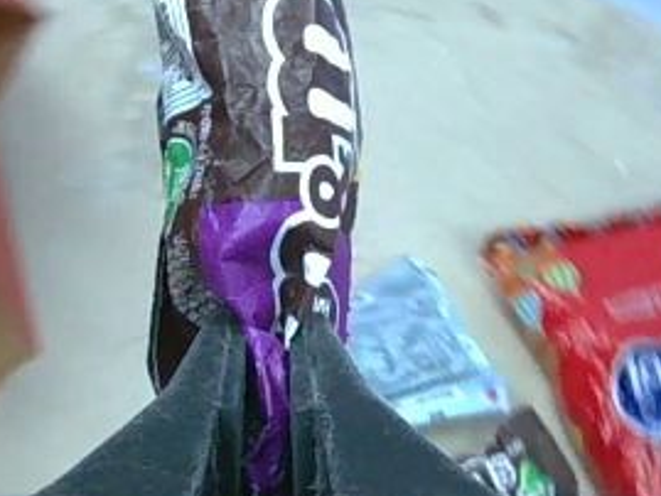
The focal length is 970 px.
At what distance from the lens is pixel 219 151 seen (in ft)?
0.474

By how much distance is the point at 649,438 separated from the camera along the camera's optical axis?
47.0cm

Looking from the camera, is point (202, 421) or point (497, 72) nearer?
point (202, 421)

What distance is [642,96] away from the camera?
2.162ft

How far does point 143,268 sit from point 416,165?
17.8cm

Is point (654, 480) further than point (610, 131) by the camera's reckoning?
No

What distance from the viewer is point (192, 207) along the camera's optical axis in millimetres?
145

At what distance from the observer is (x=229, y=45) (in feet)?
0.485

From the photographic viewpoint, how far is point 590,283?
0.512 m

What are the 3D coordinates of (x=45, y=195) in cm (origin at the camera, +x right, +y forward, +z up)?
(-15.0, 49.9, 2.8)

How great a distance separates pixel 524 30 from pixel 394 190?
0.582 feet

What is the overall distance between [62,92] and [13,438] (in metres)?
0.201

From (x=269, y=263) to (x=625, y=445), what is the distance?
14.74 inches

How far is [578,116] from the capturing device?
633 mm

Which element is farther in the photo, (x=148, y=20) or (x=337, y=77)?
(x=148, y=20)

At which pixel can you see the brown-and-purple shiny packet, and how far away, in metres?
[261,219], 0.140 metres

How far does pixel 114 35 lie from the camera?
56.3 centimetres

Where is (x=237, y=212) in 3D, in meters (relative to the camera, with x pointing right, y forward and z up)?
(-0.014, 0.141, 0.005)
